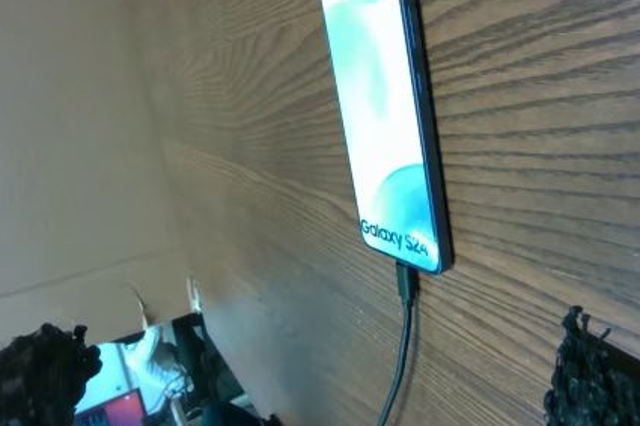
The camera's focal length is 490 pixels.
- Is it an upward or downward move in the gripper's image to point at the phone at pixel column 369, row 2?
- up
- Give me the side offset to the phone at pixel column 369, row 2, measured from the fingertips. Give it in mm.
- 21 millimetres to the right
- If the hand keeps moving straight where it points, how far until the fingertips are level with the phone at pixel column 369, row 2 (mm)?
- 176 millimetres
